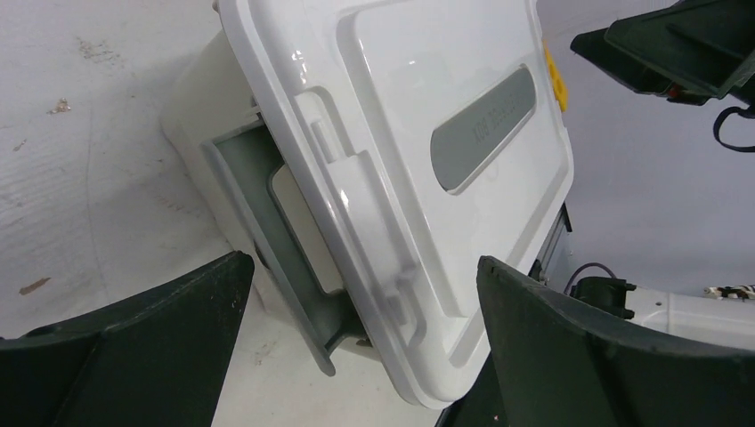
Query: Tell me how far the end effector's fingertips are from the lid. In cm, please.
Result: 7.5 cm
